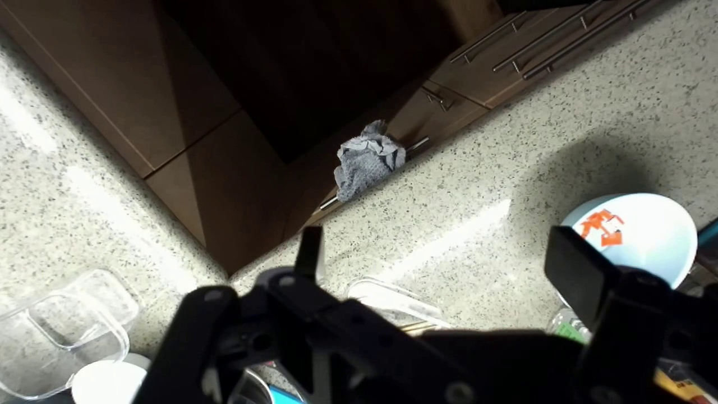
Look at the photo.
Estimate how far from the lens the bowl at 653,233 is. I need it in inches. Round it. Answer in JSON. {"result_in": 22}
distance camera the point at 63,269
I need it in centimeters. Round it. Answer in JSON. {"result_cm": 58}
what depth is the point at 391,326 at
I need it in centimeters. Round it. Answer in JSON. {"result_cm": 9}
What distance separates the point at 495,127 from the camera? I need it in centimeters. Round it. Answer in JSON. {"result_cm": 54}
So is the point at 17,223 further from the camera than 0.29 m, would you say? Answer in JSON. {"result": true}
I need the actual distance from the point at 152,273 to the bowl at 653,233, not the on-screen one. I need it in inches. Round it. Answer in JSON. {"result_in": 28}
